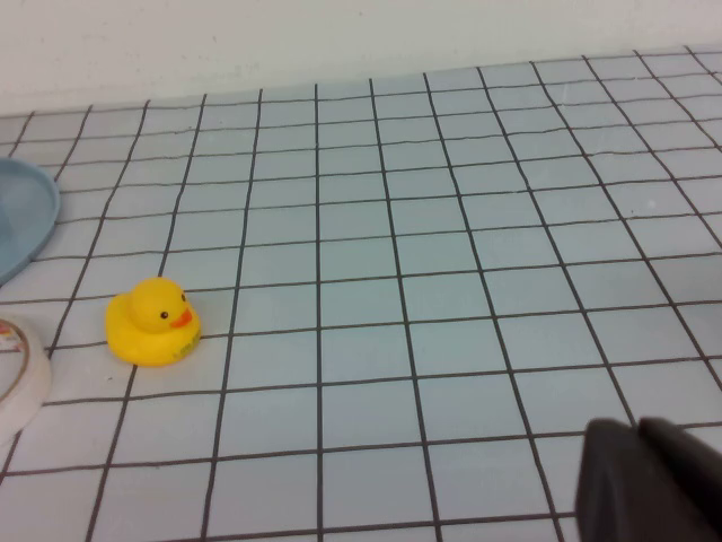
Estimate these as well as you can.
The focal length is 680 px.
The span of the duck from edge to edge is 4.2 centimeters.
